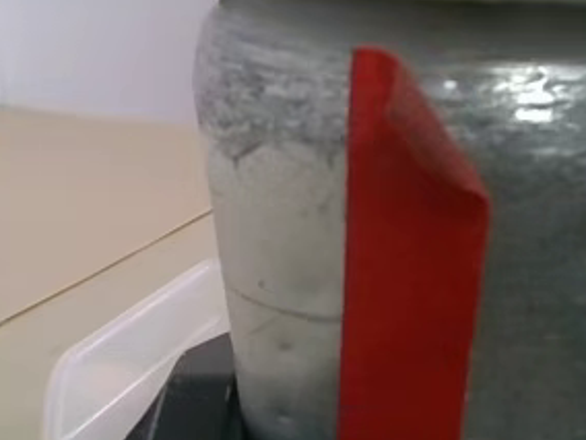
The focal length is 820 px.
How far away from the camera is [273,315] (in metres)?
0.07

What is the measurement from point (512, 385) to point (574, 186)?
0.01 m

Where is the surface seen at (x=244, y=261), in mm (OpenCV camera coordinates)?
(-4, 3, 66)

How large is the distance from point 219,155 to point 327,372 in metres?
0.02

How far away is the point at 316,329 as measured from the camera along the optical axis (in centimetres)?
6.3

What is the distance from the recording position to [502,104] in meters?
0.06

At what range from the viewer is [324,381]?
6.4cm

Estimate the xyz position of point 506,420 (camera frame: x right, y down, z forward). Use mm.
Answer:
(16, 15, 60)

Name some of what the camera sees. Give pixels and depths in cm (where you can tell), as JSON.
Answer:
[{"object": "clear plastic box", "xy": [124, 379]}, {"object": "silvery-grey jar", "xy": [547, 286], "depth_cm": 5.7}]

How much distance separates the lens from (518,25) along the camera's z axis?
0.06 meters

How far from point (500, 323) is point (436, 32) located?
0.02 m

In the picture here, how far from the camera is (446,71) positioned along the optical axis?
0.185ft

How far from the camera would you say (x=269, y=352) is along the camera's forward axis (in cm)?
6.7

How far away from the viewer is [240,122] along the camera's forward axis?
2.49 inches
